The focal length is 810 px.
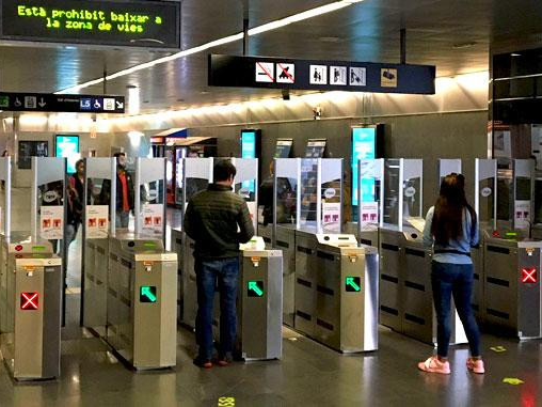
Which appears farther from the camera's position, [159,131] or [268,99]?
[159,131]

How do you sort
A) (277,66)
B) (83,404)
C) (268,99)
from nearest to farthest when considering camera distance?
(83,404)
(277,66)
(268,99)

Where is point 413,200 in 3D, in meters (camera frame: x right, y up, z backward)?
(2.39, 0.05, -13.75)

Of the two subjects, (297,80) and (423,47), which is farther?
(423,47)

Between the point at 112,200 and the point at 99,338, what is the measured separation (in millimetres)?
1348

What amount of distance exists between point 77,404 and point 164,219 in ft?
8.27

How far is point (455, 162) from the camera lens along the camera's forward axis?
28.1 feet

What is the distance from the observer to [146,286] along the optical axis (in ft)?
21.4

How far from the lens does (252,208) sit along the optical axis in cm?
818

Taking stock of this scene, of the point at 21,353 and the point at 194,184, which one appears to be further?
the point at 194,184

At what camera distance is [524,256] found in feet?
26.2

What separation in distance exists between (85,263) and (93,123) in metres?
25.2

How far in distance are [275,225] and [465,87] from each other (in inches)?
300

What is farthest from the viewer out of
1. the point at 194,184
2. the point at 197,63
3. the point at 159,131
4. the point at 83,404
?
the point at 159,131

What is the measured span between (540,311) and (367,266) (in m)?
1.95

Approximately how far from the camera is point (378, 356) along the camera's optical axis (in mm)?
7309

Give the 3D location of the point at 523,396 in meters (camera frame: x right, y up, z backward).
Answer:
(1.88, -1.44, -6.12)

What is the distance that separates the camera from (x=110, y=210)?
799 cm

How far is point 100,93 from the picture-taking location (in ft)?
67.0

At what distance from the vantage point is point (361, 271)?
289 inches

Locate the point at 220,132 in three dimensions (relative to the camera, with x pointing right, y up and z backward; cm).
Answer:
(-158, 219, -2526)

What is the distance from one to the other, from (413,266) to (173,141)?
702 inches

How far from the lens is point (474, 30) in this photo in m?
9.73
